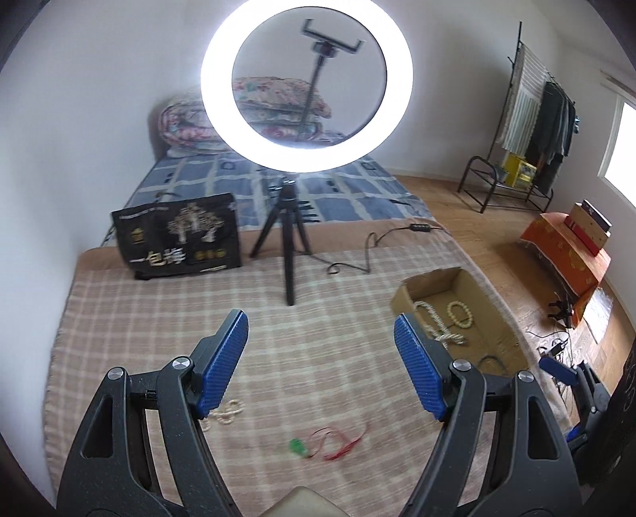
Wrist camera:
Prompt: Farther one, the green pendant at [324, 440] or the tripod at [289, 252]?
Response: The tripod

Prompt: The black bag at [179, 237] — depth (cm)? Round it. Spell it out.
Response: Thirty-seven centimetres

Prompt: From this vantage point, how far off is the point at [492, 417] (cm)? Round it. Spell it out.
Response: Twenty-five centimetres

Prompt: Give me the range from the camera to the point at [160, 408]. [cm] Round it. Spell it out.
Response: Five centimetres

